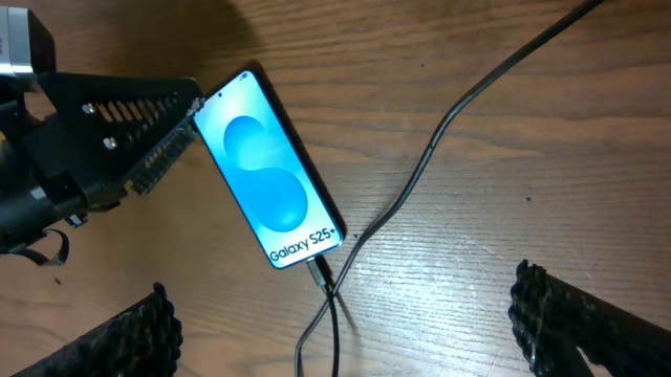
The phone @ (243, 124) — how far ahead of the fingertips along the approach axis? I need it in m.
0.198 m
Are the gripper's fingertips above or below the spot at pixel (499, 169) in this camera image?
Below
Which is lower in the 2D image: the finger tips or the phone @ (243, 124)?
The finger tips
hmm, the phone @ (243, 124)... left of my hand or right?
Left
